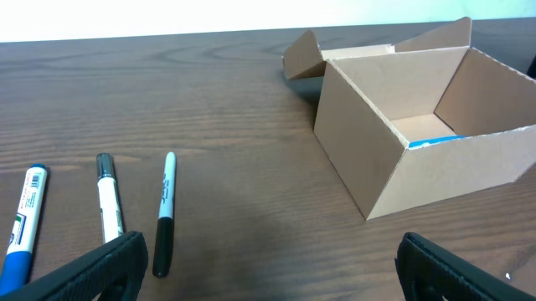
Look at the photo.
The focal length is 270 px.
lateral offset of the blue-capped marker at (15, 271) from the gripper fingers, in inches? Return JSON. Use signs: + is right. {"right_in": -7.5}
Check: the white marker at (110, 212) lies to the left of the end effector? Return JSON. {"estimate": true}
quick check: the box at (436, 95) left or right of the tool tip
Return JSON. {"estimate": "right"}
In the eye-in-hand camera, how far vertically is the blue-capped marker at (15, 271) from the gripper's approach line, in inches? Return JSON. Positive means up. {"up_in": -3.9}
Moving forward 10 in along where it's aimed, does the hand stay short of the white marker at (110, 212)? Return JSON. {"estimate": false}
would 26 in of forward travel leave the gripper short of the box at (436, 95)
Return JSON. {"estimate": false}
